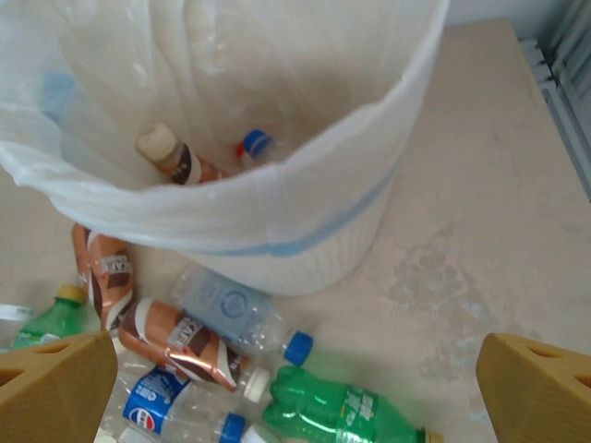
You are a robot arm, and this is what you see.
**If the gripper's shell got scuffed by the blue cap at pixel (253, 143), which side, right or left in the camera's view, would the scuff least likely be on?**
Right

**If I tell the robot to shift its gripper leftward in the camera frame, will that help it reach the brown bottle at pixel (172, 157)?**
Yes

